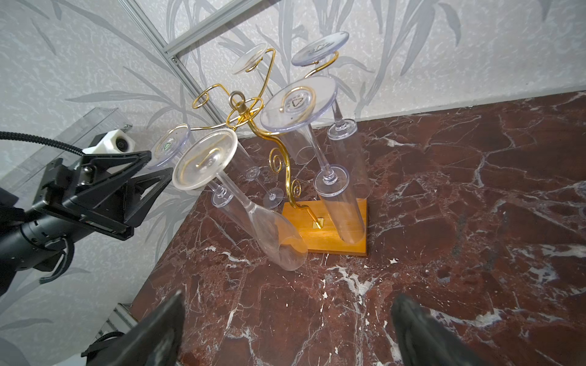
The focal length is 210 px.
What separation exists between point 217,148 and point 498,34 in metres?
0.61

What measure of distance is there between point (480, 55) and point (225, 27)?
26.02 inches

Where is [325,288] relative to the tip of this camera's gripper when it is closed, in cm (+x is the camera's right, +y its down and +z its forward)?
(8.1, 14.4, 31.7)

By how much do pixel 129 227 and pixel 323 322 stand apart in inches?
13.67

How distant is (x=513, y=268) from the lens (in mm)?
308

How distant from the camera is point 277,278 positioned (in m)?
0.47

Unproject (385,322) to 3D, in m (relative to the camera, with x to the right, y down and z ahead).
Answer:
(0.166, 0.213, 0.339)

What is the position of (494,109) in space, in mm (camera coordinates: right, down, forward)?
(473, -158, 465)

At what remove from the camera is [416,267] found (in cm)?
36.3

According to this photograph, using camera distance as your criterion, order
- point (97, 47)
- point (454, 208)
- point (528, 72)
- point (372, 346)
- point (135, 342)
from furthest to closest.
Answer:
point (97, 47) → point (528, 72) → point (454, 208) → point (372, 346) → point (135, 342)

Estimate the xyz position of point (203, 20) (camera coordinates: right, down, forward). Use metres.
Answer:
(-0.244, -0.458, 0.612)

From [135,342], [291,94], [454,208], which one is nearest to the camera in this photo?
[135,342]

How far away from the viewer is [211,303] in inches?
20.16

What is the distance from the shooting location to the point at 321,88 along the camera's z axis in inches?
6.89

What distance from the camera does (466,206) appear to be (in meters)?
0.38

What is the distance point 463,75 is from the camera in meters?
0.50

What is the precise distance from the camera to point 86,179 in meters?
0.23

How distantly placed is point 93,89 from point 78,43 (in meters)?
0.11

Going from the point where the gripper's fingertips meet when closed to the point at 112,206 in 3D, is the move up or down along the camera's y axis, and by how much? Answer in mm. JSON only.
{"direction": "up", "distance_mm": 26}

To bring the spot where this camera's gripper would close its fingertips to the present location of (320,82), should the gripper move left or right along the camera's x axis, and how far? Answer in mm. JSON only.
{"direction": "right", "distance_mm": 32}

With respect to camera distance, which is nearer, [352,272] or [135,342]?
[135,342]

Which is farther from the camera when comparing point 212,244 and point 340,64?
point 212,244

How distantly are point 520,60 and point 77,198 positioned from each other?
2.620 ft

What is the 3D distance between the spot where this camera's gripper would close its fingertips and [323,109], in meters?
0.13

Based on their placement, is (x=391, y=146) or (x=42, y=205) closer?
(x=42, y=205)

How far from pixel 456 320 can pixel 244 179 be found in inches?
25.10

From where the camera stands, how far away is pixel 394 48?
0.51 m
